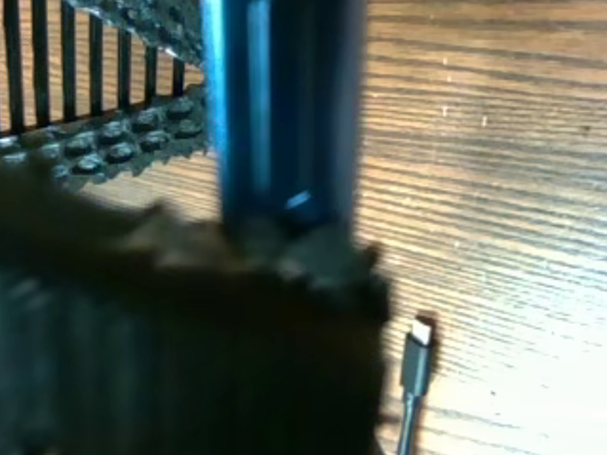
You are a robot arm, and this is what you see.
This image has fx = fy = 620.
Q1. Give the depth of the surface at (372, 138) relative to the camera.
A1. 208 mm

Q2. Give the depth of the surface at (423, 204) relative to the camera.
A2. 206 mm

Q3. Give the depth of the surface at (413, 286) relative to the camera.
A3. 221 mm

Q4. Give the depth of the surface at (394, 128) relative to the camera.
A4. 201 mm

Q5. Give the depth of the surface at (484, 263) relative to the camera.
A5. 201 mm

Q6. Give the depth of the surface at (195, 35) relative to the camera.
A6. 100 mm

